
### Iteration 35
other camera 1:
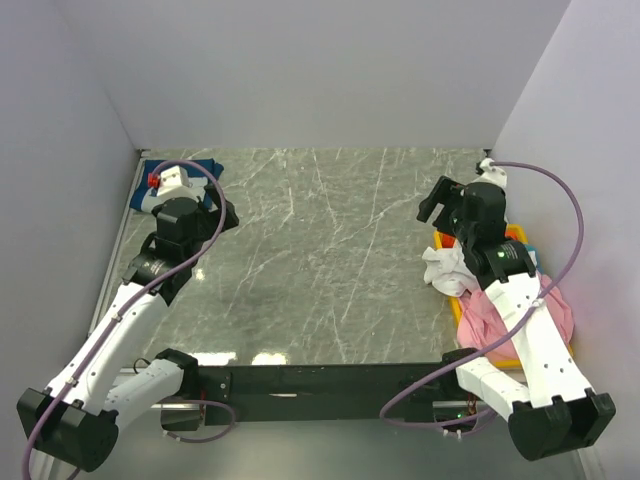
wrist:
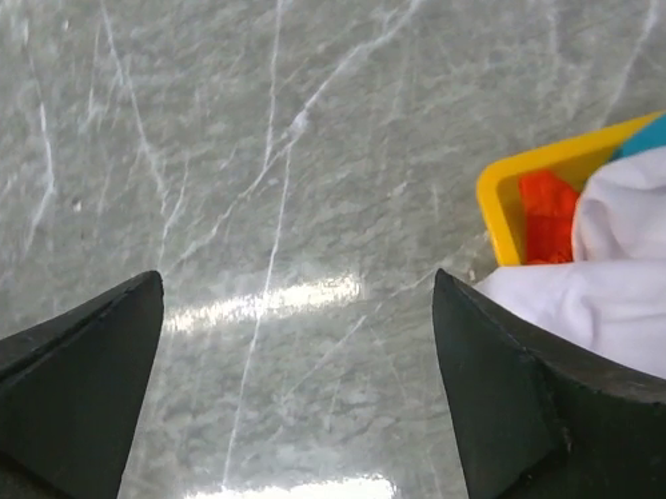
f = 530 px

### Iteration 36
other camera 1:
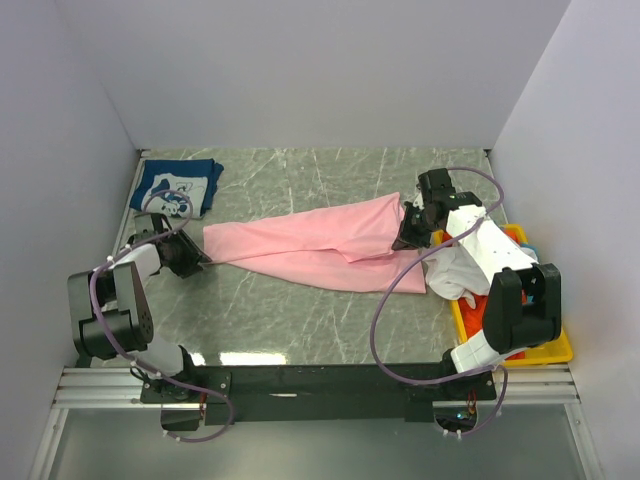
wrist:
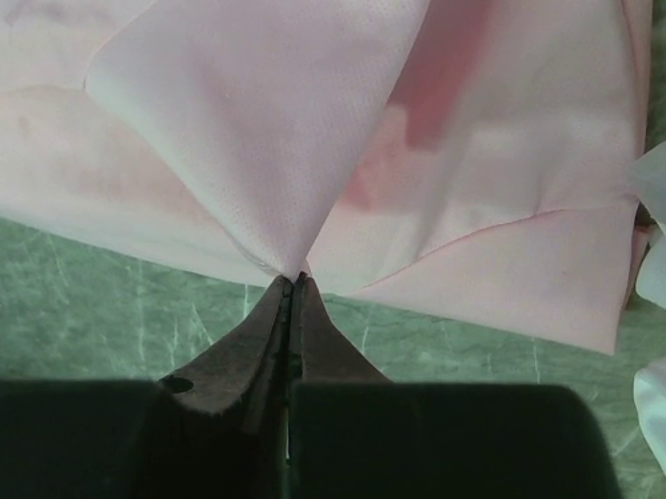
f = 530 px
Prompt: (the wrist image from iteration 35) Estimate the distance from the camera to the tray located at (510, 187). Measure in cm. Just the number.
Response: 32.4

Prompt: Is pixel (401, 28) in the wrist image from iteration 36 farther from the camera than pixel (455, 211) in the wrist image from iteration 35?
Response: Nope

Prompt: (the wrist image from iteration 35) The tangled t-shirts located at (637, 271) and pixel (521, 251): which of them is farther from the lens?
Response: pixel (521, 251)

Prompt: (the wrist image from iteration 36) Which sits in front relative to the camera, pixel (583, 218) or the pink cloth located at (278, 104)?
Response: pink cloth located at (278, 104)

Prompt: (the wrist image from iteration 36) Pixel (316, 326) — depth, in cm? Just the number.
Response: 10.4

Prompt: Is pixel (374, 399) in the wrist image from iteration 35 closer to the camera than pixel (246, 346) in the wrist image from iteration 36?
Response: Nope

